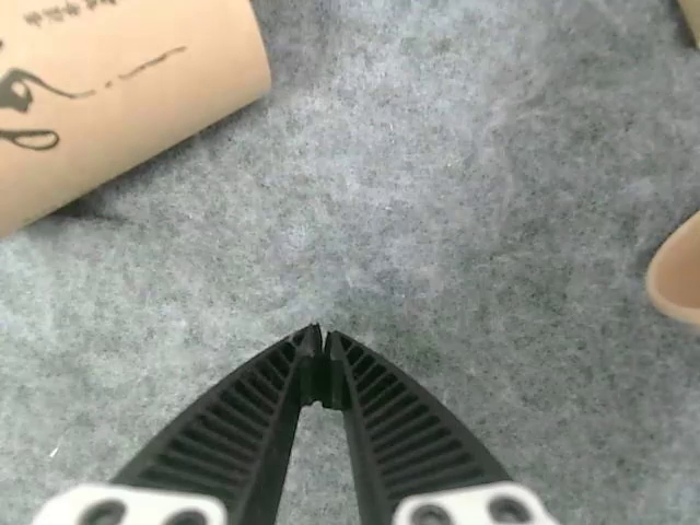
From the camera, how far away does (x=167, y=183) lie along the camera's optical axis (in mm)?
146

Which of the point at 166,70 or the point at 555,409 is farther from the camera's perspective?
the point at 555,409

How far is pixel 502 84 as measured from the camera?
0.480 ft

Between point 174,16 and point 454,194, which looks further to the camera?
point 454,194

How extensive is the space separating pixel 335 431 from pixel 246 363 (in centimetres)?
4.0

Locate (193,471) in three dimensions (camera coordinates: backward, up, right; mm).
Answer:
(-83, -35, -28)

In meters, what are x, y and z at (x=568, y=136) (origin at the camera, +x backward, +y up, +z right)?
(-0.144, 0.037, 0.060)

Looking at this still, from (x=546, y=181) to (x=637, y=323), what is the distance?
4.7 cm

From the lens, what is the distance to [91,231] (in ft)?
0.474

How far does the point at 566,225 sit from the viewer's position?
0.141m

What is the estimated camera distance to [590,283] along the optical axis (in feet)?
0.455

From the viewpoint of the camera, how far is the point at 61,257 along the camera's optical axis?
144 mm

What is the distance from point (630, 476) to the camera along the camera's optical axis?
13.3cm

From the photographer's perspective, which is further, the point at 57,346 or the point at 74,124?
the point at 57,346

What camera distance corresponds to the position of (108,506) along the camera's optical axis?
71 millimetres

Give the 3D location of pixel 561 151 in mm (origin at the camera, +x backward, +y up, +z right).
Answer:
(-143, 32, 58)

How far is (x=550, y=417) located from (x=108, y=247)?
0.438 feet

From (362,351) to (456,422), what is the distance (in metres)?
0.033

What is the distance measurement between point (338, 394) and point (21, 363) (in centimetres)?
9.4

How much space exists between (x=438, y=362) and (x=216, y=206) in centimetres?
7.8

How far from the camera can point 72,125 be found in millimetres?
101
